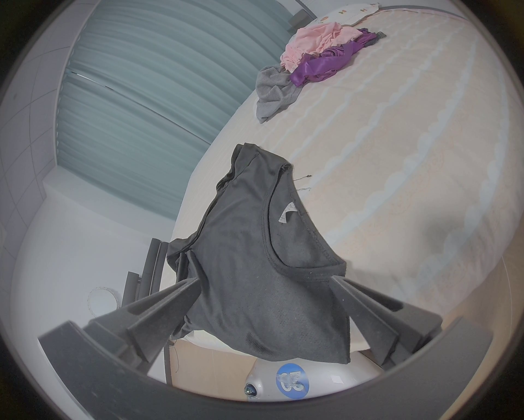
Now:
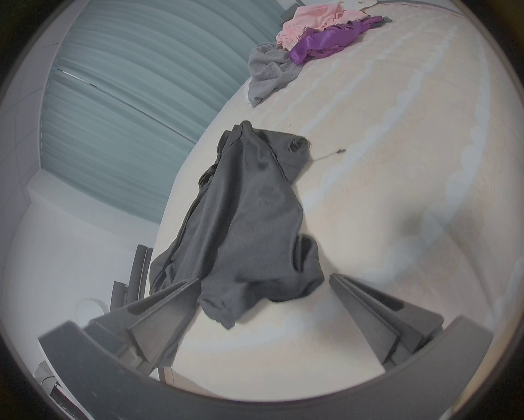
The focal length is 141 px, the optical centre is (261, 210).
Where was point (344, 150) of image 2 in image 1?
[310, 175]
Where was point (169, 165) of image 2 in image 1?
[184, 165]
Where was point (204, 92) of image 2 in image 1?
[216, 96]
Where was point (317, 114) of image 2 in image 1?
[302, 143]
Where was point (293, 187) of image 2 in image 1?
[280, 197]
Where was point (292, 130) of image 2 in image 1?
[284, 155]
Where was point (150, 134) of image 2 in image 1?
[166, 135]
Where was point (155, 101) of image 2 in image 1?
[170, 104]
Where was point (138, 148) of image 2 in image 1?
[154, 148]
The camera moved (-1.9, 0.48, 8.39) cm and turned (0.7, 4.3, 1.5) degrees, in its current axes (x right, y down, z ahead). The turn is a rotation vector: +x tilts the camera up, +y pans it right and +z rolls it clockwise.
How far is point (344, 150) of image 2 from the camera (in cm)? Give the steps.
Match in image 1: (310, 175)
Lens distortion: too large to triangulate
Depth ≈ 10.7 cm
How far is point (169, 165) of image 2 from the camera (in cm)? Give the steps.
Match in image 1: (184, 165)
Lens distortion: too large to triangulate
Depth ≈ 151.9 cm
